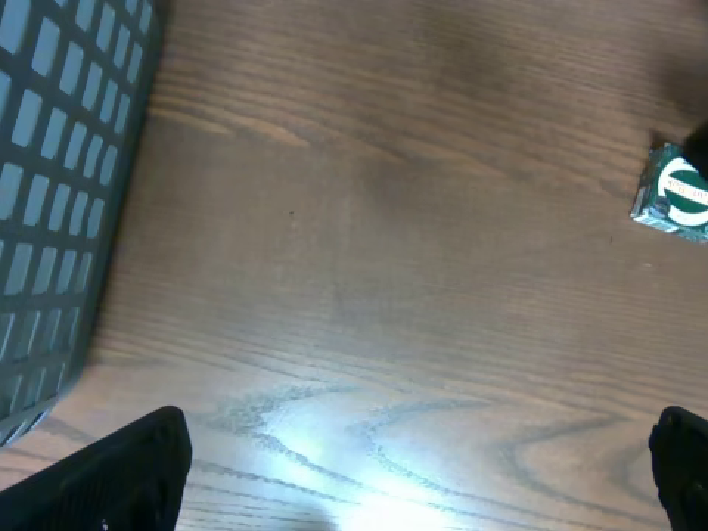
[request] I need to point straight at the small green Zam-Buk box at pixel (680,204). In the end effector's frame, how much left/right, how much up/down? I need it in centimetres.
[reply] You'd move 20.9 centimetres right and 5.0 centimetres down.
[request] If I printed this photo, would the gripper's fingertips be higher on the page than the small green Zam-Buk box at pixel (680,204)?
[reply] No.
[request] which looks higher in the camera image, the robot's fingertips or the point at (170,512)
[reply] The robot's fingertips are higher in the camera image.
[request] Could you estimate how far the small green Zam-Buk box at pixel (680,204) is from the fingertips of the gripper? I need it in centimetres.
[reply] Around 36.3 centimetres to the small green Zam-Buk box.
